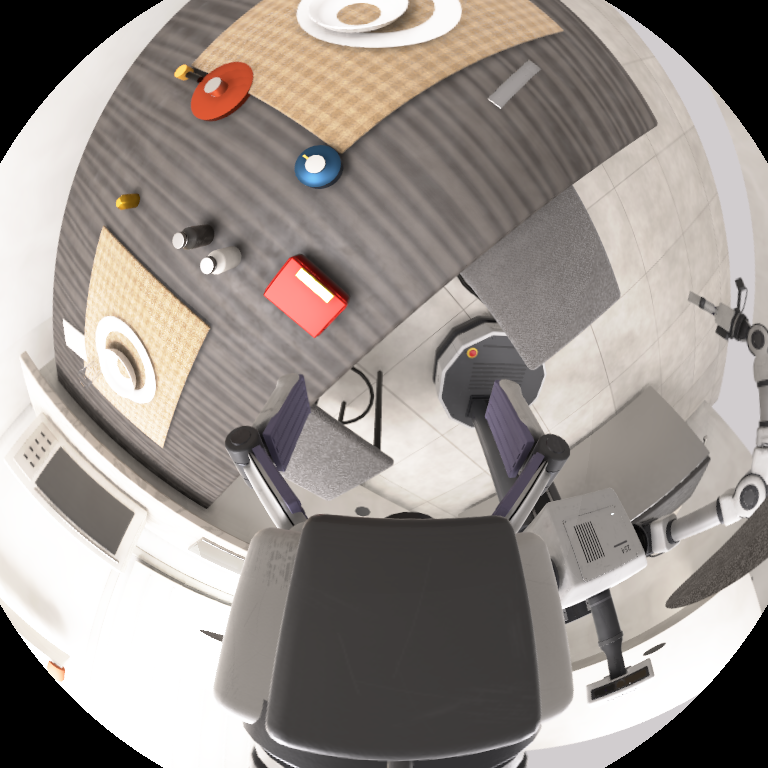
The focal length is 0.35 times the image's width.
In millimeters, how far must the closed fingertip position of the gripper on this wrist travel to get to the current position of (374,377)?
1333

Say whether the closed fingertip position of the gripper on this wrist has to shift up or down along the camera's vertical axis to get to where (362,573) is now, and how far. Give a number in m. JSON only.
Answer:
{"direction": "down", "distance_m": 0.017}

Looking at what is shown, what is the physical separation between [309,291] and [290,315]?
0.056m

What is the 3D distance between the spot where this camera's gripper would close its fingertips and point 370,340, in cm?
39.4

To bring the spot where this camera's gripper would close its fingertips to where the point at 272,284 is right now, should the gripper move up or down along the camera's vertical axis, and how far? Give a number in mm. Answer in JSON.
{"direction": "up", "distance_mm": 173}

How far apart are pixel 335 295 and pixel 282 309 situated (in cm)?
9.8

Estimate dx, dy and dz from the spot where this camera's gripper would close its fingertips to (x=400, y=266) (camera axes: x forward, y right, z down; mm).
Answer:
(301, 21, -212)

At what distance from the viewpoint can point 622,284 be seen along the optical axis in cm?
107.4

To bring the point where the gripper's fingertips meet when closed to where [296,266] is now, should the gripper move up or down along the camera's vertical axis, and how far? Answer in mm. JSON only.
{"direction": "up", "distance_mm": 196}

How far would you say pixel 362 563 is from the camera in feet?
0.093

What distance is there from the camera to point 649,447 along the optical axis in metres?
1.206

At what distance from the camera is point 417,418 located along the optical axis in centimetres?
163.2

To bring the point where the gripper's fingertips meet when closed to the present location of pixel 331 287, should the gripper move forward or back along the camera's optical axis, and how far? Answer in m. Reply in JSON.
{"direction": "forward", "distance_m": 0.282}

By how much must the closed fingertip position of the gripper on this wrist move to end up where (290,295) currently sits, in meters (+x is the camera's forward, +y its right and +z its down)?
(0.278, -0.165, -0.155)

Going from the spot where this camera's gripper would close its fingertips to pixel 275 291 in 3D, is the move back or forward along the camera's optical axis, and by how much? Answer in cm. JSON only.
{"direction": "forward", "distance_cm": 27.2}

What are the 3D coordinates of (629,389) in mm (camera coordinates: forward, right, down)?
(1503, 1973, 44)

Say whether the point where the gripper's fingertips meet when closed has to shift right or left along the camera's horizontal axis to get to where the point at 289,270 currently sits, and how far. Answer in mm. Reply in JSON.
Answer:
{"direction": "left", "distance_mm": 162}

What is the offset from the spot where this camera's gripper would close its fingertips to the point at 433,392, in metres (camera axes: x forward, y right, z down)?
(1.385, 0.278, 0.043)

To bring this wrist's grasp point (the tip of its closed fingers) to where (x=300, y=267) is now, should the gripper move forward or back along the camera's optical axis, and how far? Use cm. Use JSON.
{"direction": "forward", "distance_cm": 25.3}

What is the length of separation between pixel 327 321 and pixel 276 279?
0.379 feet
